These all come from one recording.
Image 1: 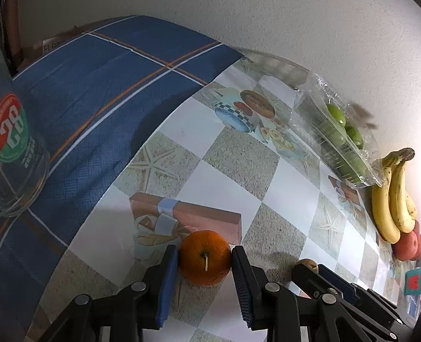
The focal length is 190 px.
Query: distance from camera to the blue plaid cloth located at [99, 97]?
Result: 0.172 metres.
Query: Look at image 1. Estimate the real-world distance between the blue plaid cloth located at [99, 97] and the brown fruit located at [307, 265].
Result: 0.265 metres.
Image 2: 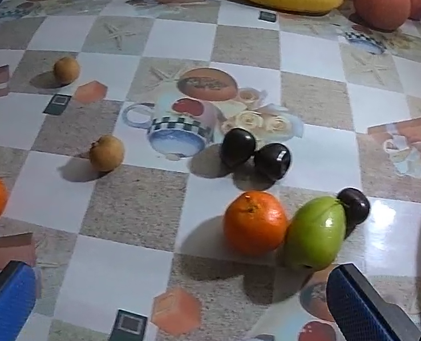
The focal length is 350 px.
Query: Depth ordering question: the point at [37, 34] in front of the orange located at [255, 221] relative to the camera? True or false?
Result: False.
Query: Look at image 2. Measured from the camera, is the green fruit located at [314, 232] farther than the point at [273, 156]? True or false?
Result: False.
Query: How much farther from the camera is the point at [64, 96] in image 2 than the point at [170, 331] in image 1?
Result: 0.192 metres.
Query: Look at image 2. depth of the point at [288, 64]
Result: 0.324 metres.
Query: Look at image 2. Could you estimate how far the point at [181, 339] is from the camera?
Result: 0.192 metres.
